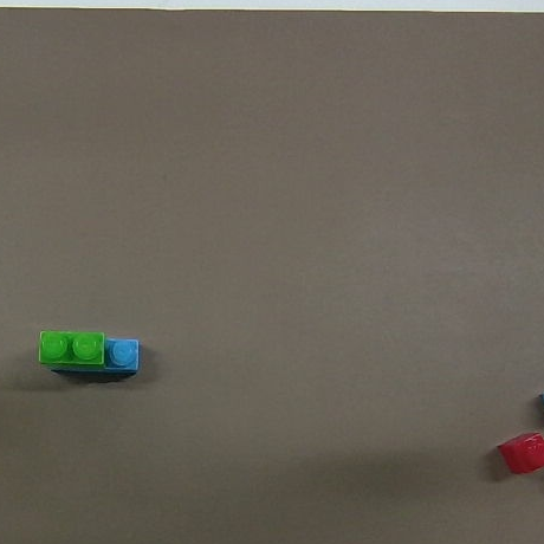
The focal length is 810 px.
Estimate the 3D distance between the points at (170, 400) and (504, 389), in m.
0.350
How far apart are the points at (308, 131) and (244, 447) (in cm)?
35.1
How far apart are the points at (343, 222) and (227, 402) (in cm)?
23.3
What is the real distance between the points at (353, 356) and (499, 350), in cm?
15.6
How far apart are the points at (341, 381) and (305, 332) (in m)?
0.063
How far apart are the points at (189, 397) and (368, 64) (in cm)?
41.6
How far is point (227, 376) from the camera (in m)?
0.853
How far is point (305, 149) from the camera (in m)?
0.883
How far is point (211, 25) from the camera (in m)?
0.895
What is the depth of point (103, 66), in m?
0.891
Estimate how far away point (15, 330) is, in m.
0.858
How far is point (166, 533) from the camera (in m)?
0.839
